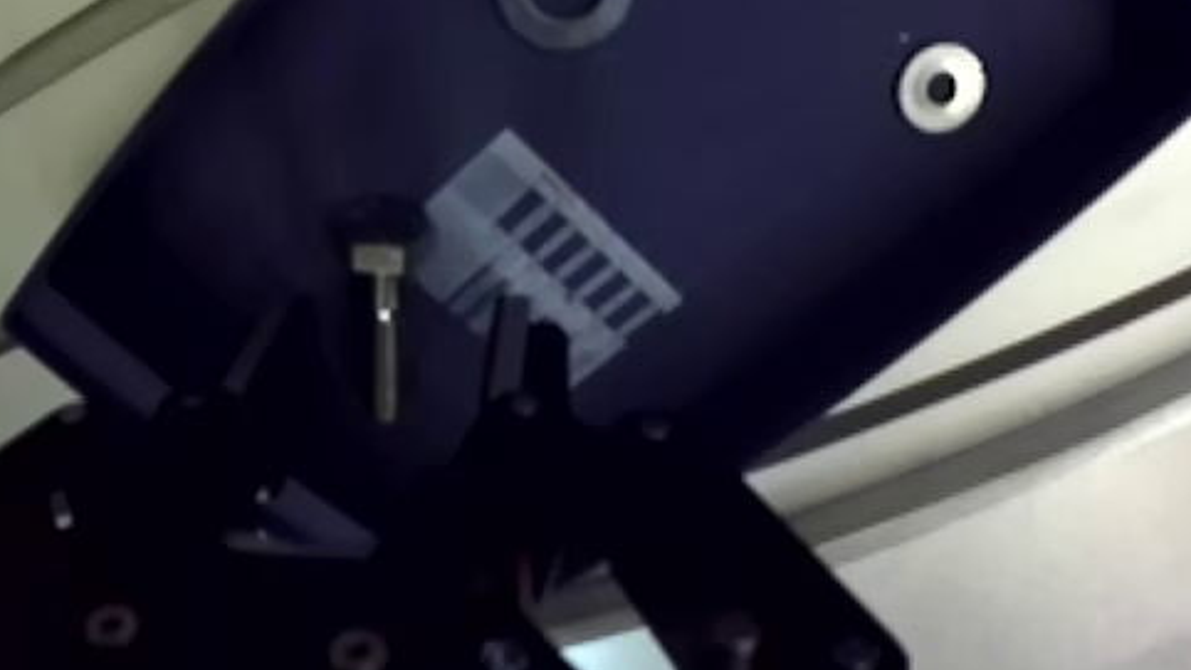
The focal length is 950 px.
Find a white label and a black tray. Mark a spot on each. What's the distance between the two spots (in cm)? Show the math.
White label: pixel (527, 245), depth ≈ 18.3 cm
Black tray: pixel (804, 226), depth ≈ 18.2 cm
Offset in the image plane ≈ 5.4 cm
Depth offset = 18.3 − 18.2 = 0.1 cm
Total distance = √(offset in the image plane² + depth offset²) = √(5.4² + 0.1²) = 5.4 cm
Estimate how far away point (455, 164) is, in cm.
17.5
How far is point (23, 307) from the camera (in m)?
0.160
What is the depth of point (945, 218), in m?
0.180
